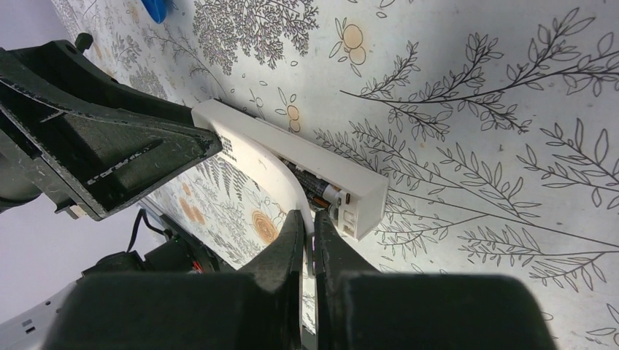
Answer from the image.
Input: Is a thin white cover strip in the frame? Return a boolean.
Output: true
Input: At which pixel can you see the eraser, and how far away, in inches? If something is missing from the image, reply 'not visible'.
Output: not visible
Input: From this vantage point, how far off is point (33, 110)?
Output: Around 6.4 inches.
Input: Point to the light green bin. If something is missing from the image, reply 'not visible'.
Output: not visible
